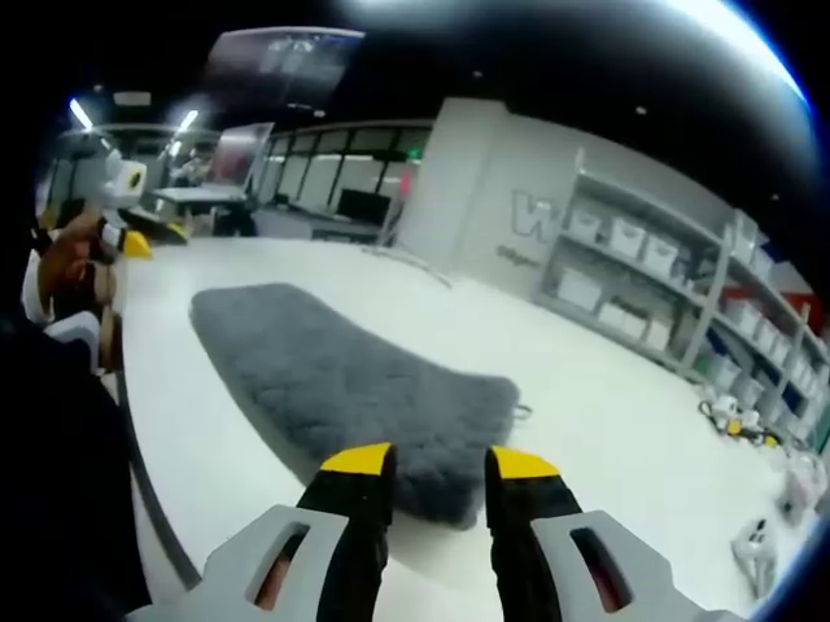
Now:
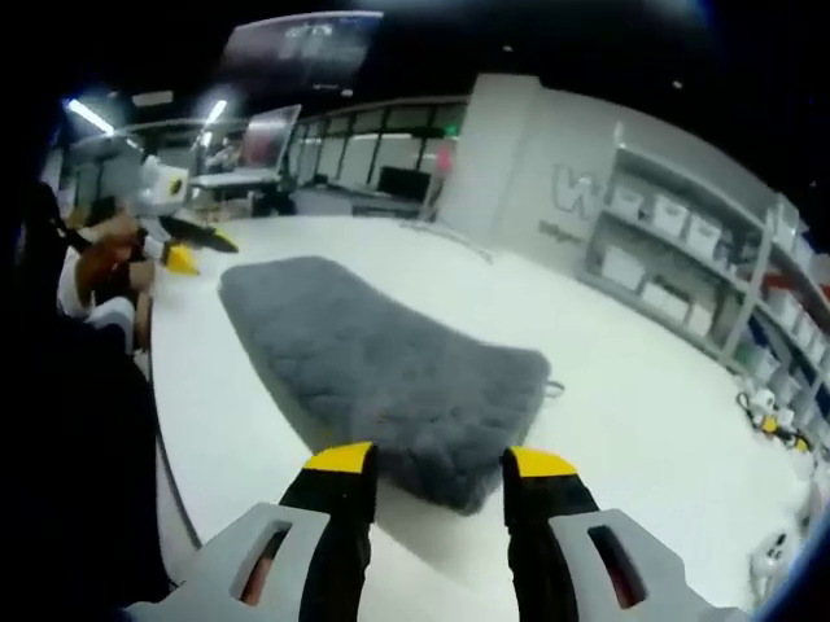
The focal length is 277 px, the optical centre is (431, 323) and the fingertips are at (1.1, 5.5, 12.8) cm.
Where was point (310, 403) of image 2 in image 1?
[301, 434]
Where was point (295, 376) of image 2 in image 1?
[279, 406]
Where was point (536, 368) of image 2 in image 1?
[507, 394]
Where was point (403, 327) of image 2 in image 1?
[377, 355]
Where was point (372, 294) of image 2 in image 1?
[343, 323]
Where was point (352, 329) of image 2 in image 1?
[328, 358]
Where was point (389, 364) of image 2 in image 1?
[369, 393]
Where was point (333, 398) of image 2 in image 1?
[325, 428]
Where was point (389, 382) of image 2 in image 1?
[372, 411]
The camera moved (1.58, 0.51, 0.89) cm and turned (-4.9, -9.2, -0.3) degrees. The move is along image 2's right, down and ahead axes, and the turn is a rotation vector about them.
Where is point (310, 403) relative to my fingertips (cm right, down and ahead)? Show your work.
Same point in image 1: (301, 434)
Lens distortion: too large to triangulate
Estimated depth ≈ 15.0 cm
Right of the camera ≈ -7.3 cm
Down from the camera ≈ 4.9 cm
From the fingertips = (right, down, depth) - fingertips = (-7.3, 4.9, 15.0) - (1.1, 5.5, 12.8) = (-8.4, -0.6, 2.2) cm
Would closing now pinch that exact spot? no
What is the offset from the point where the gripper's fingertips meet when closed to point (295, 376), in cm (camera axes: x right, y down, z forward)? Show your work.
Same point in image 1: (279, 406)
Lens distortion: too large to triangulate
Estimated depth ≈ 16.4 cm
Right of the camera ≈ -9.0 cm
Down from the camera ≈ 3.5 cm
From the fingertips = (right, down, depth) - fingertips = (-9.0, 3.5, 16.4) - (1.1, 5.5, 12.8) = (-10.1, -2.0, 3.6) cm
Would closing now pinch that exact spot? no
